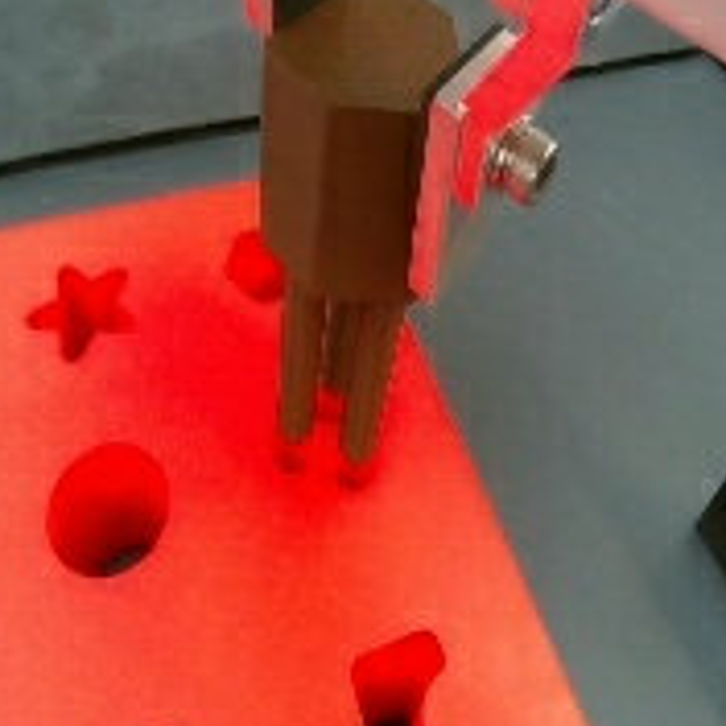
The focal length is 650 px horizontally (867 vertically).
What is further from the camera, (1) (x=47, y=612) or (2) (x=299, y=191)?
(1) (x=47, y=612)

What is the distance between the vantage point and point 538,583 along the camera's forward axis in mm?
254

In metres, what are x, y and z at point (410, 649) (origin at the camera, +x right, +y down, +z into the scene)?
(0.013, 0.061, 0.189)

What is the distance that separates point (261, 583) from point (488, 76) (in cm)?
12.7

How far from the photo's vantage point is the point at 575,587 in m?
0.256

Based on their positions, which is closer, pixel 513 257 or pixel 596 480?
pixel 596 480

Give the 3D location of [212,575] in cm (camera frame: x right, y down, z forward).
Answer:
(-4.3, 4.6, 18.5)

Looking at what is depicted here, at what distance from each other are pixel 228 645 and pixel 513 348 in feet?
0.619

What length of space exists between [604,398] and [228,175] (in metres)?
0.214

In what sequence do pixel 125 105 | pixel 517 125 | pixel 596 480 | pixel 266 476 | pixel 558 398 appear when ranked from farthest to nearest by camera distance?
pixel 125 105
pixel 558 398
pixel 596 480
pixel 266 476
pixel 517 125

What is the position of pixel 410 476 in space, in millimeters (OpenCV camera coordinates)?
(15, 27, 210)

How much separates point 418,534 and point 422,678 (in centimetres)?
3.1

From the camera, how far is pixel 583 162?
40.5cm

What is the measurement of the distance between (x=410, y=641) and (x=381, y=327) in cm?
7.1

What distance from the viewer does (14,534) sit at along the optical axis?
183mm

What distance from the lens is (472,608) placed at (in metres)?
0.190

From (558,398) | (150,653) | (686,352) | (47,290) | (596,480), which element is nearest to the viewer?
(150,653)

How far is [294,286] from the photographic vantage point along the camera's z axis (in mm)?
157

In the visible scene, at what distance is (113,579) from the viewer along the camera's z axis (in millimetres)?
181

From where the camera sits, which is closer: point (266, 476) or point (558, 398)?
point (266, 476)

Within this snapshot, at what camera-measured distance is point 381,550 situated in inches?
7.73

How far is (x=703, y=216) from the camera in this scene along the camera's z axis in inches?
15.30

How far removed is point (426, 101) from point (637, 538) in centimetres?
20.8
